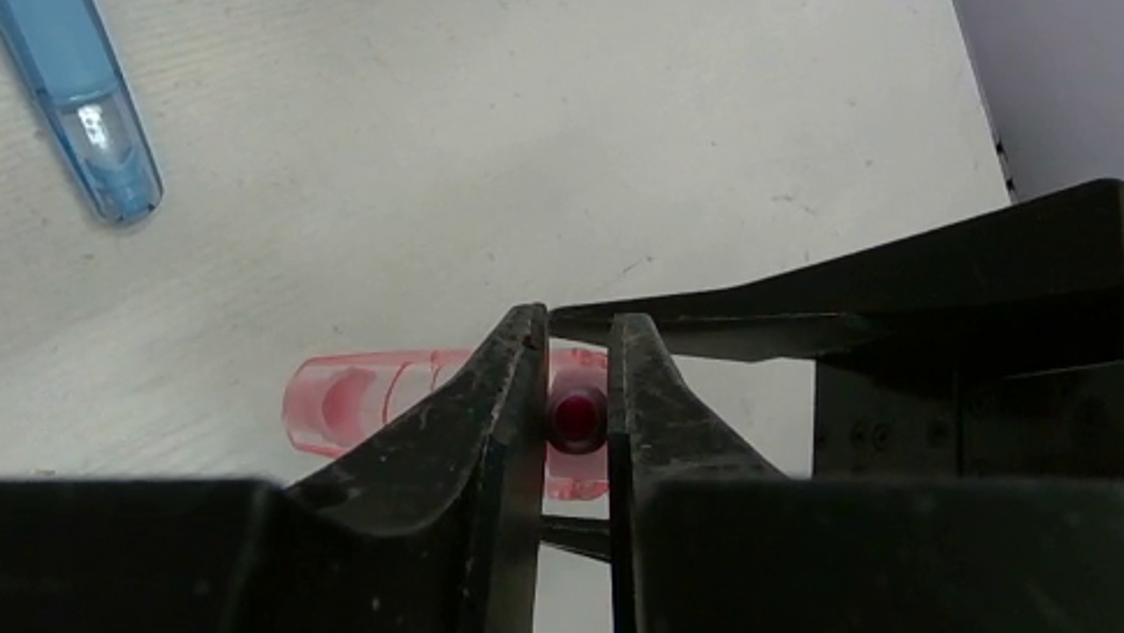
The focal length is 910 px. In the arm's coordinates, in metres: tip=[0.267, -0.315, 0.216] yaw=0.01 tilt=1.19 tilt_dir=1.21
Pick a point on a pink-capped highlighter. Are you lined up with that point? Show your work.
Pink-capped highlighter: at (341, 399)
Spot straight below the gripper: (197, 353)
Gap right in the picture ≈ -0.011 m (measured in the arm's xy plane; from this camera angle, the point appears right of the landing spot)
Gap up in the picture ≈ -0.012 m
Picture right, in the arm's axes = (cos(yaw), sin(yaw)) = (cos(0.01), sin(0.01)) = (1.000, 0.010)
Picture up, in the arm's axes = (-sin(yaw), cos(yaw)) = (-0.010, 1.000)
Move = gap right × picture right + gap up × picture up = -0.011 × (1.000, 0.010) + (-0.012) × (-0.010, 1.000) = (-0.011, -0.012) m
Goal = tip + move = (0.267, -0.315) + (-0.011, -0.012) = (0.256, -0.327) m
Distance to move = √((-0.011)² + (-0.012)²) = 0.016 m
Lined up (within 0.02 m)? 0.016 < 0.02, so yes
